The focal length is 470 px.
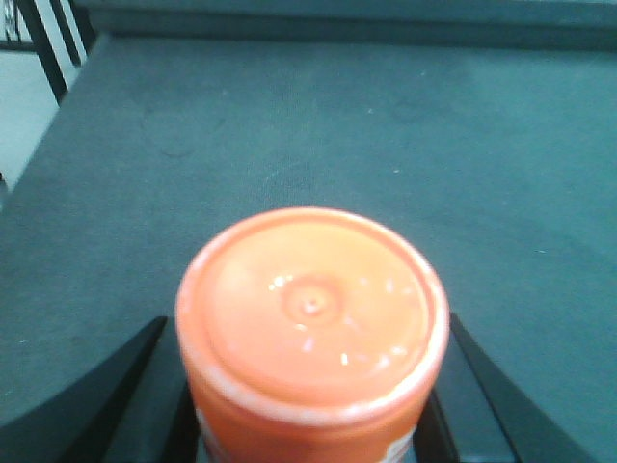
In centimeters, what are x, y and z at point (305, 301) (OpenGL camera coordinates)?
(0.1, -1.6, -8.7)

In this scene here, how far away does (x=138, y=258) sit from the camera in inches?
18.17

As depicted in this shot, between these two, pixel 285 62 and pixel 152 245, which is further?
pixel 285 62

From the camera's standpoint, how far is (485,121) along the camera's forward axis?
619 millimetres

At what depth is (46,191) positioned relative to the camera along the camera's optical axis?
0.526 m

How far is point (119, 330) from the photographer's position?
0.411 metres

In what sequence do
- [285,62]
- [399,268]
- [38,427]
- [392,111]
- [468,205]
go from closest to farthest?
[38,427] < [399,268] < [468,205] < [392,111] < [285,62]

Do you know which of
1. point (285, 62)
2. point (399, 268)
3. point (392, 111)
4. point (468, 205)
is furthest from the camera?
point (285, 62)

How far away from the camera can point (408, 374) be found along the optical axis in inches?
3.07

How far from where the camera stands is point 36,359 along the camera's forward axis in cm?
39.3

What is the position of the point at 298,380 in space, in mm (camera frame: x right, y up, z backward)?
(0, -27, -77)

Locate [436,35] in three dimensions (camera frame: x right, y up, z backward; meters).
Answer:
(0.208, 0.272, -0.735)

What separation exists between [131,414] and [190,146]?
0.515 metres

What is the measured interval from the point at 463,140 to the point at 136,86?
43.8 cm

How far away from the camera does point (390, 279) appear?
0.092 m

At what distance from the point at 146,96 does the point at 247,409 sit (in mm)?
627

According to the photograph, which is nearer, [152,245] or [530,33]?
[152,245]

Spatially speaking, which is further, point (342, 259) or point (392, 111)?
point (392, 111)

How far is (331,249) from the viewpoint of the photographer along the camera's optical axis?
97 mm

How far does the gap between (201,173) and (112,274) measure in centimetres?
15.3

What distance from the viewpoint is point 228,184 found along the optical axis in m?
0.531

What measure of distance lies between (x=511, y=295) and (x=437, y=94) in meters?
0.321

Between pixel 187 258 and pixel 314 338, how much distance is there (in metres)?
0.395
